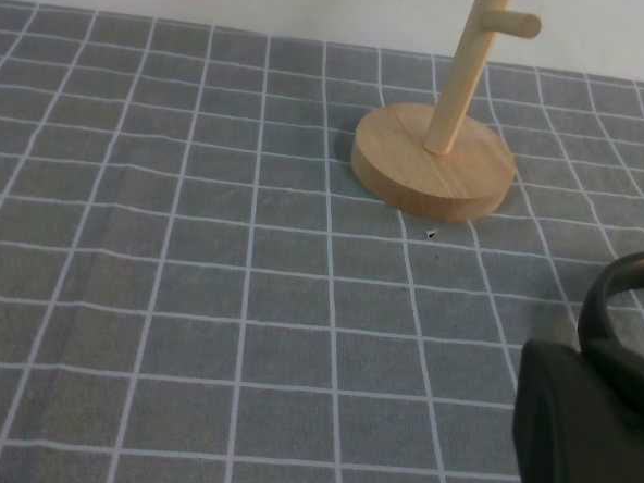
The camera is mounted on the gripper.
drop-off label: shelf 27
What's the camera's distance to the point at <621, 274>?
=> 41.4 cm
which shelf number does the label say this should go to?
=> shelf 27
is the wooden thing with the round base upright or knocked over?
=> it's upright, resting on its base.
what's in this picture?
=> a wooden stand with a round base and a peg sits on a dark grey surface with a light grid pattern, with part of a dark curved object at the right edge.
